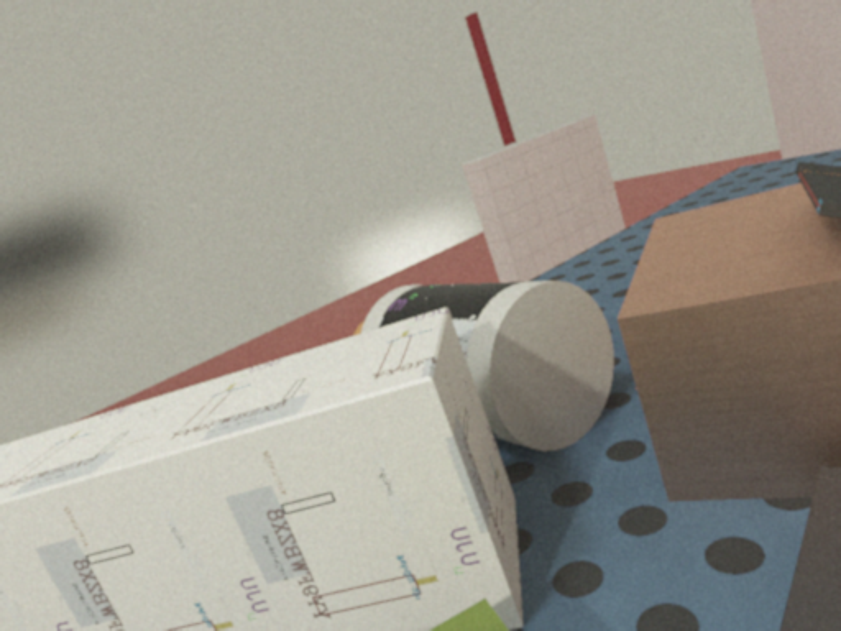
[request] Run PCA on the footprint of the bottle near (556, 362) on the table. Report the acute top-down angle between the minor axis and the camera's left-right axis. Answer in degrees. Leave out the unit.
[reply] 30
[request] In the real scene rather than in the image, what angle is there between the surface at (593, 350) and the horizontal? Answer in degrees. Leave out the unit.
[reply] 90
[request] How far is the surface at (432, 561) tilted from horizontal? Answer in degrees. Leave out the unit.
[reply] 90
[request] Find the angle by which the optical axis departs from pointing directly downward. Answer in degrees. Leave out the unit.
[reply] 76
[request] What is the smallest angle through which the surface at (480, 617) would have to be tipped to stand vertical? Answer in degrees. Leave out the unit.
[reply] 90
